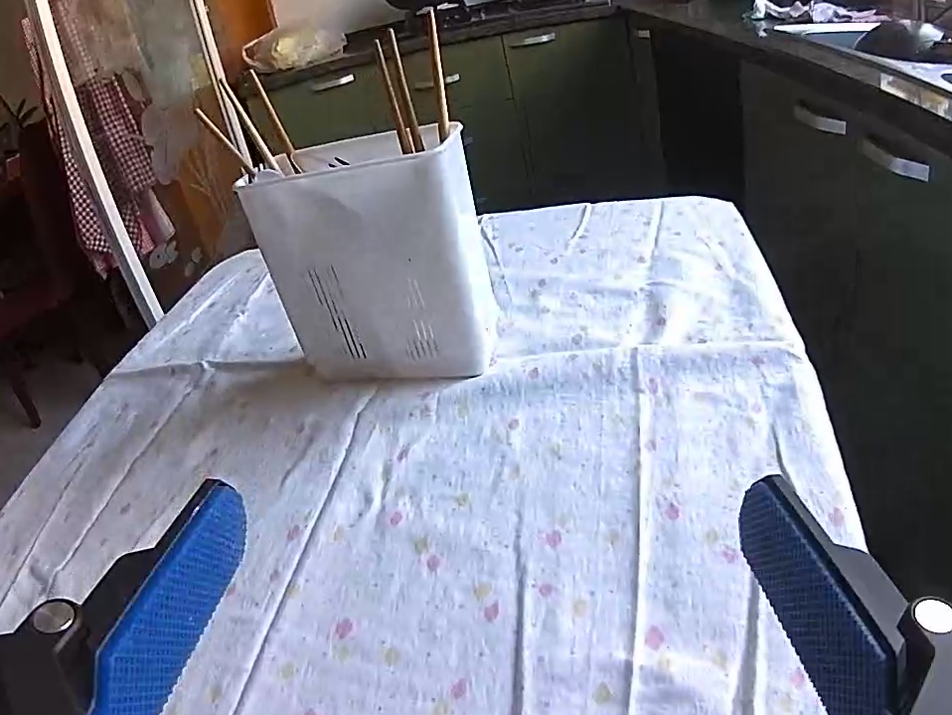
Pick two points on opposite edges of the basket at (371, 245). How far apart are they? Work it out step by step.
True size ~ 16.4 cm
Edge pixels: (345, 141), (392, 378)
Apparent size = sqrt((392 - 345)**2 + (378 - 141)**2) = 242 px
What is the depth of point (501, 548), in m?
0.287
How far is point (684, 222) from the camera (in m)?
0.539
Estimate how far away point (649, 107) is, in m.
1.739
